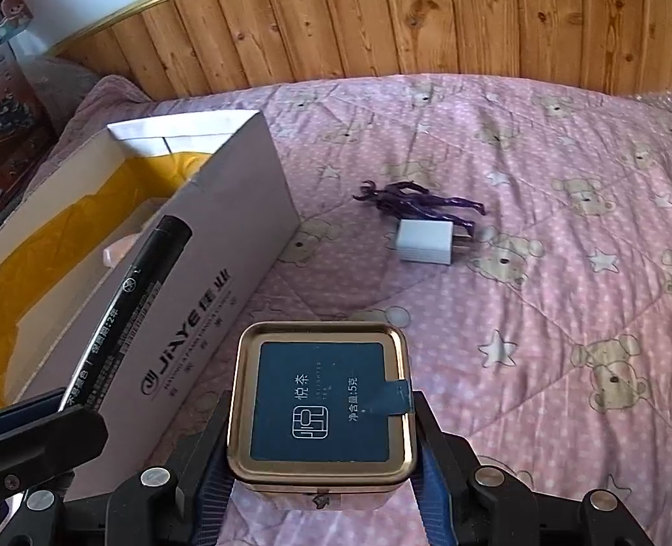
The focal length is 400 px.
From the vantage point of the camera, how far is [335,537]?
192mm

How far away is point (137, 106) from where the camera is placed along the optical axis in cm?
72.8

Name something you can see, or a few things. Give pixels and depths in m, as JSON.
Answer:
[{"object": "marker", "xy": [133, 304], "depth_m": 0.125}, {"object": "purple figurine", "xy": [415, 201], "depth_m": 0.346}, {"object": "blue lid", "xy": [323, 410], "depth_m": 0.098}, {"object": "white charger", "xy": [426, 241], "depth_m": 0.304}]

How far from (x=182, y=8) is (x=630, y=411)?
2.642 feet

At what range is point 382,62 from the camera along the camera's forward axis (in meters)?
0.558

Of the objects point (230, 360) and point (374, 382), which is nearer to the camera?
point (374, 382)

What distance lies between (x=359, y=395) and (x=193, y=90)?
77.2 cm

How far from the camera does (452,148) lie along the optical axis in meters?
0.410

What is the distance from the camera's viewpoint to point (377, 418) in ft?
0.317

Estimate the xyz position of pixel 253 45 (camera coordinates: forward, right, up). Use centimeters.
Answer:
(59.4, -13.5, 38.8)

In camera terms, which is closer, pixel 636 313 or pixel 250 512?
pixel 250 512

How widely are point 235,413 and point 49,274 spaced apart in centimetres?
37.4

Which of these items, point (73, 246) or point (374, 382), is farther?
point (73, 246)

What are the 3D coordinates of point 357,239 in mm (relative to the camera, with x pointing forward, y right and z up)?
(344, 19, 29)

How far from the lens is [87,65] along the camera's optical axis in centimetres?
69.9

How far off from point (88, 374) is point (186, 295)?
141 mm

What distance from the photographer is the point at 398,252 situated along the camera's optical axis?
315mm

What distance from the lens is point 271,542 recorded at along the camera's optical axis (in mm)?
195
